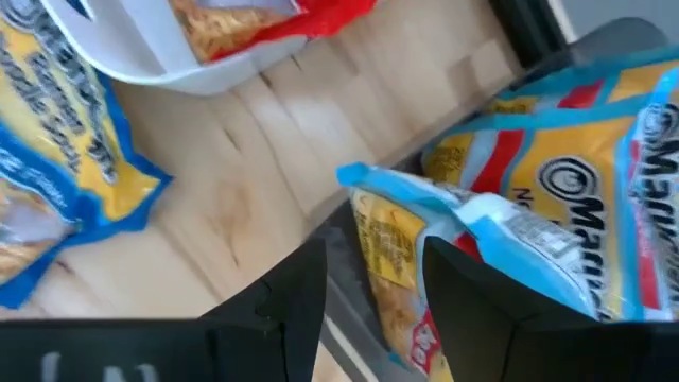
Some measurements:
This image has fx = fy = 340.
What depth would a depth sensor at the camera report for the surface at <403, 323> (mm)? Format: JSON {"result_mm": 151}
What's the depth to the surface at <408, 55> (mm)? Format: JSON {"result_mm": 214}
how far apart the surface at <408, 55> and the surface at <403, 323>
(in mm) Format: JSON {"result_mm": 157}
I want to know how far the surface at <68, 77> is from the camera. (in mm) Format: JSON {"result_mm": 154}
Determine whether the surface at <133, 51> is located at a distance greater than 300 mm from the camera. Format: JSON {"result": false}
